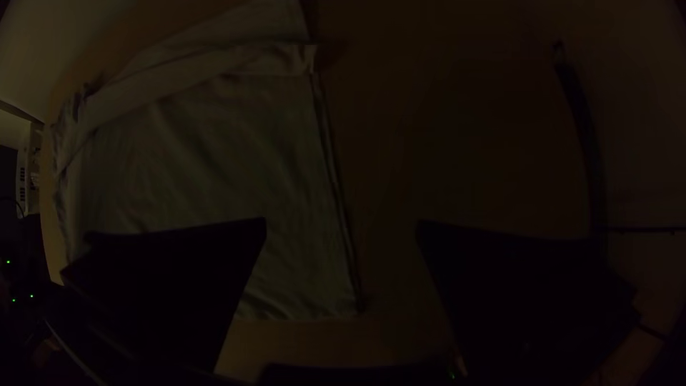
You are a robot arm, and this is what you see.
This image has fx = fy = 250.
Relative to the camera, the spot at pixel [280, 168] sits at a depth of 0.221 meters.
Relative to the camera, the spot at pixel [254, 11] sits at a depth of 0.251 meters.
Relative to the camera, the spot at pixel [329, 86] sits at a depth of 0.230 meters.
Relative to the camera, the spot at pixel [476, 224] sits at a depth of 0.202 meters.
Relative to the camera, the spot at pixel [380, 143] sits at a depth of 0.219 meters.
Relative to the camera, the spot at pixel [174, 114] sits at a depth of 0.236 meters.
